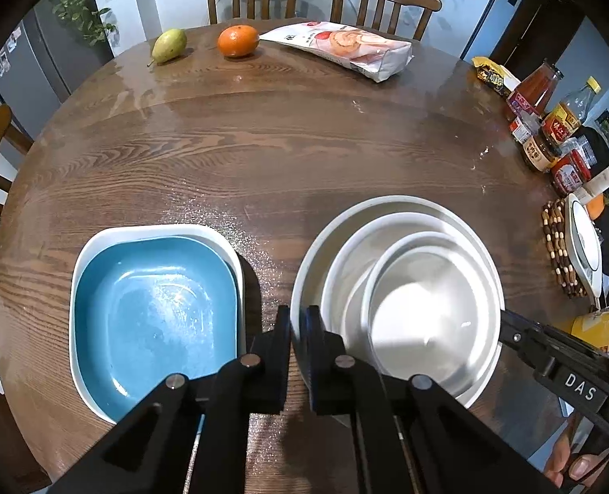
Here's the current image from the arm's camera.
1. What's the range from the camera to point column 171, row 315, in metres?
The camera is 0.14 metres from point column 171, row 315.
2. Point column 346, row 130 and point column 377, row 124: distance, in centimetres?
About 4 centimetres apart.
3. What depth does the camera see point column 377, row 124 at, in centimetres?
Roughly 24 centimetres.
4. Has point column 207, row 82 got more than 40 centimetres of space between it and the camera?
no
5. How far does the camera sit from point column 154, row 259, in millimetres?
Approximately 148 millimetres.
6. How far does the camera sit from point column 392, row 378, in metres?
About 0.07 metres.
